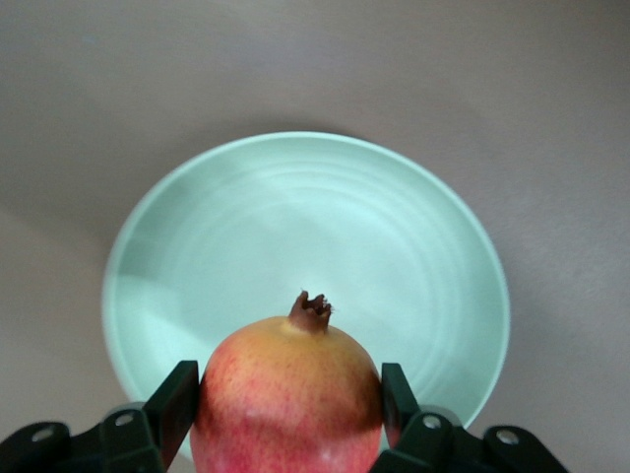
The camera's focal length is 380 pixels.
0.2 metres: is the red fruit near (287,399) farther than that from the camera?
Nope.

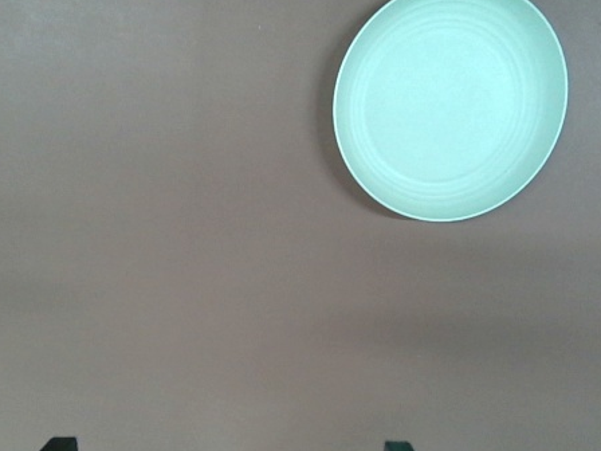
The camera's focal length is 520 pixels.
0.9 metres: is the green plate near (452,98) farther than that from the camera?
Nope.

